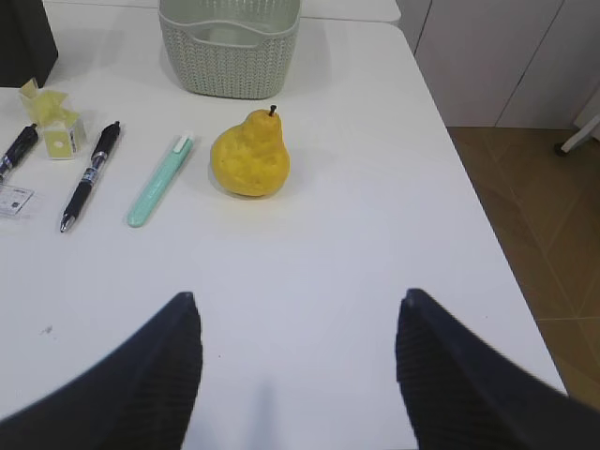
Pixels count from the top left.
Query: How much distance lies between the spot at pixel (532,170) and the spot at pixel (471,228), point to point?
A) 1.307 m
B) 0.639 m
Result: A
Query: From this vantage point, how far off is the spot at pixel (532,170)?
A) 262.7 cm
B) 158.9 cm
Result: B
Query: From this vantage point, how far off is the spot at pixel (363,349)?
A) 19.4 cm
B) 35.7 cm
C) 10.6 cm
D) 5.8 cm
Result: B
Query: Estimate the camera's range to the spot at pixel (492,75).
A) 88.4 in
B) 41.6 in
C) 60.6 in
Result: C
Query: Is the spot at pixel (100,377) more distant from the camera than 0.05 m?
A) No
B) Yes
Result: B
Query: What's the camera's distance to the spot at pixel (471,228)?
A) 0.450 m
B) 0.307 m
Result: A
